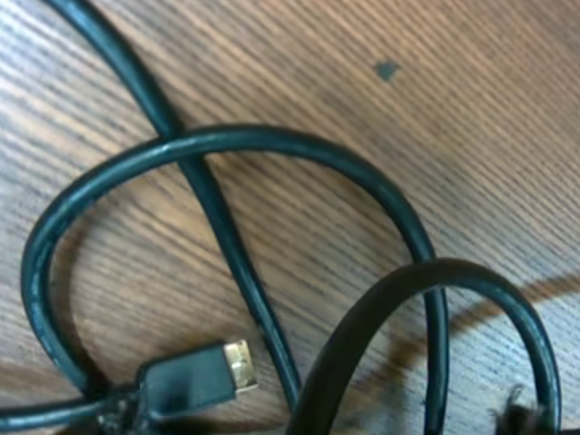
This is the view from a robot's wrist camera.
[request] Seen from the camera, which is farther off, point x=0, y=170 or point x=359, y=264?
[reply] point x=359, y=264
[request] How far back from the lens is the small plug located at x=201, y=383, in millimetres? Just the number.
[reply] 125
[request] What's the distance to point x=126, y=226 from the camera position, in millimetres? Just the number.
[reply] 123
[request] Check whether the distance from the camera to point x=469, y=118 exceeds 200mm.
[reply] Nope
